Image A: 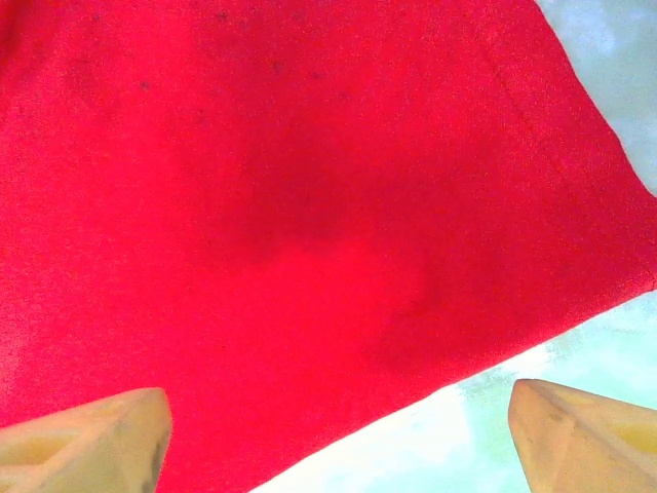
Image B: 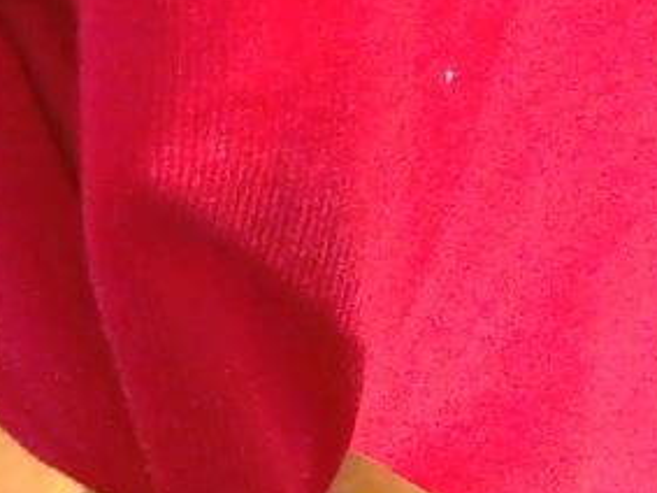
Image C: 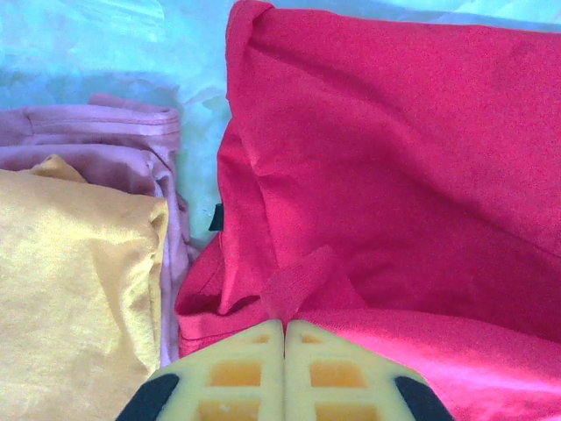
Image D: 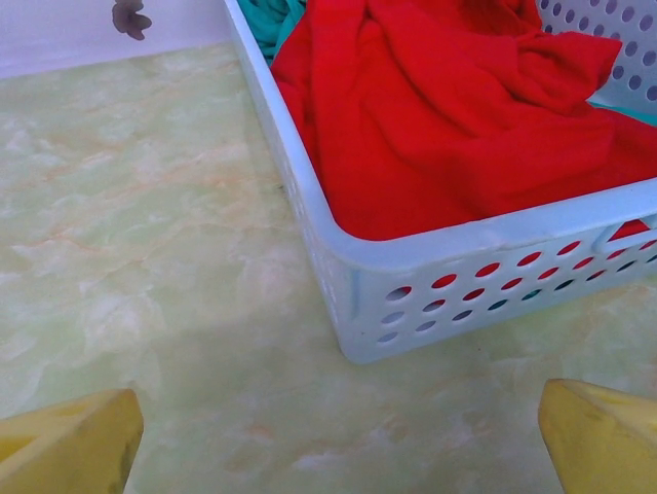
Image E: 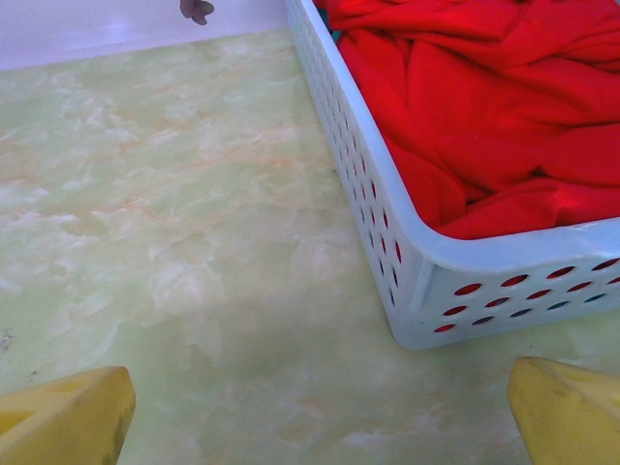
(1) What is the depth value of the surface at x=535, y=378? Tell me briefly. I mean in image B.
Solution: It's roughly 0.212m from the lens.
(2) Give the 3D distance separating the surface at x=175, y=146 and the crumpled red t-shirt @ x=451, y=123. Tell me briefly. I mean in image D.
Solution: I get 0.175m.
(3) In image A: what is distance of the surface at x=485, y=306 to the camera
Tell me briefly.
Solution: It's about 0.134m away.
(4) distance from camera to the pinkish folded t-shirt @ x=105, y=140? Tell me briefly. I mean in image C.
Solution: Close to 0.193m.
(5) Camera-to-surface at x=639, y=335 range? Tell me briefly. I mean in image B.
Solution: Roughly 0.222m from the viewpoint.
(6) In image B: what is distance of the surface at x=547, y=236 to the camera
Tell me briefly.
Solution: Roughly 0.207m.
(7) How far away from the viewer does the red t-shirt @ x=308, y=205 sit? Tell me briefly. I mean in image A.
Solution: The red t-shirt @ x=308, y=205 sits about 0.137m away.
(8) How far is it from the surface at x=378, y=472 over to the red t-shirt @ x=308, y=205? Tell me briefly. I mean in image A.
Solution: My estimate is 0.101m.
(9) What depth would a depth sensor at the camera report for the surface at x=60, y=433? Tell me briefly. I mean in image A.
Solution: I'd say 0.071m.
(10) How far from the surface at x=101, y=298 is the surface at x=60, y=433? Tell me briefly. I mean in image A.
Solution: Close to 0.087m.
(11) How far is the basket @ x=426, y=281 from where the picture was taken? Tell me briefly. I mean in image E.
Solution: Roughly 0.105m.
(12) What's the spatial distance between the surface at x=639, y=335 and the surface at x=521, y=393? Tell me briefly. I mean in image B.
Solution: The distance is about 0.033m.
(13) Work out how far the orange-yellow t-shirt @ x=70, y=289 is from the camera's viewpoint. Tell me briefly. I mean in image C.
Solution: It's roughly 0.191m from the lens.
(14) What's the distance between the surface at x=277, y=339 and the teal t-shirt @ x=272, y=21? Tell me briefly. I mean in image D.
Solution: It's about 0.245m.
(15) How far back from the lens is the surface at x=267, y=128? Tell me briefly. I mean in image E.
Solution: Approximately 0.262m.
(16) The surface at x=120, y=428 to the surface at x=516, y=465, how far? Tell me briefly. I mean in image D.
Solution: 0.126m
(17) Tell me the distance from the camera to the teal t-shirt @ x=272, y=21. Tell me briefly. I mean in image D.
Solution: Looks like 0.297m.
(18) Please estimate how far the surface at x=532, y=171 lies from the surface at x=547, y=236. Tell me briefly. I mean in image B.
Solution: 0.015m
